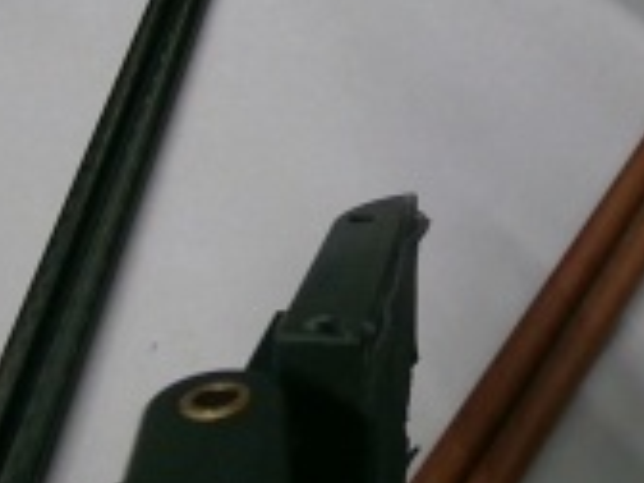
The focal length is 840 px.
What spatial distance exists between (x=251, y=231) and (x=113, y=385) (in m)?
0.033

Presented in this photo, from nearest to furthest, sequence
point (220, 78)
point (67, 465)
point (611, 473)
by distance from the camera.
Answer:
point (611, 473) < point (67, 465) < point (220, 78)

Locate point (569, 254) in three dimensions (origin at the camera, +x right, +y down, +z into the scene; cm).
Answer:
(3.9, 0.2, 12.7)

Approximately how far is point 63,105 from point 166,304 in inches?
2.00

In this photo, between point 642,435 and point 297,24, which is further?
point 297,24

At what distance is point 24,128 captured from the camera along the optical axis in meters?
0.172

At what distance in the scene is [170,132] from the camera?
0.162m

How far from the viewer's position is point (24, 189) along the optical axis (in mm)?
165

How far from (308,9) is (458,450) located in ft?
0.299

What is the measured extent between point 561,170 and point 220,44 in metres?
0.073

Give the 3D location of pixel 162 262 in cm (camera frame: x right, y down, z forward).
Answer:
(-2.6, 0.3, 15.0)

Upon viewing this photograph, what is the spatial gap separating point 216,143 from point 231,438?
0.101 m

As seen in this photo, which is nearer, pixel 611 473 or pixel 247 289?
pixel 611 473

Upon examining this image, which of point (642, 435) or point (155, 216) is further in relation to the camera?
point (155, 216)

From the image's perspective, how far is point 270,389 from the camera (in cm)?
6.9

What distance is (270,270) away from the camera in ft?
0.471

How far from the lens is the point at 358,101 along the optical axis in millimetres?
153

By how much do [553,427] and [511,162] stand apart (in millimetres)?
45

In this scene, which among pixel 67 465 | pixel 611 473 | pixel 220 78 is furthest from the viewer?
pixel 220 78

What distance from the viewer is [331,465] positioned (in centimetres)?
6.8

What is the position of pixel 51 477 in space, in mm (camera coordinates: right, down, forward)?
(-40, 36, 140)

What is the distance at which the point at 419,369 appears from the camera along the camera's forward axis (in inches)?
5.09

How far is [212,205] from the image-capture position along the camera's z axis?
15.2 cm
